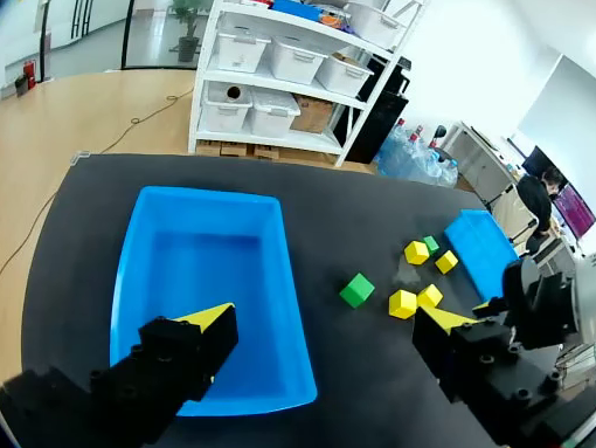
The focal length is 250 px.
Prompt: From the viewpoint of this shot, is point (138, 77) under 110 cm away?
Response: No

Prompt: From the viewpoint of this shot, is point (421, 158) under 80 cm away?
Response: No

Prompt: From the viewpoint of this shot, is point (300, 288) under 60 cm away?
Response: Yes

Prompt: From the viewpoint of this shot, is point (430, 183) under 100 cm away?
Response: No

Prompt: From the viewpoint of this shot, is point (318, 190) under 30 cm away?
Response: No

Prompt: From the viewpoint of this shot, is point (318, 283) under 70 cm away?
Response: Yes

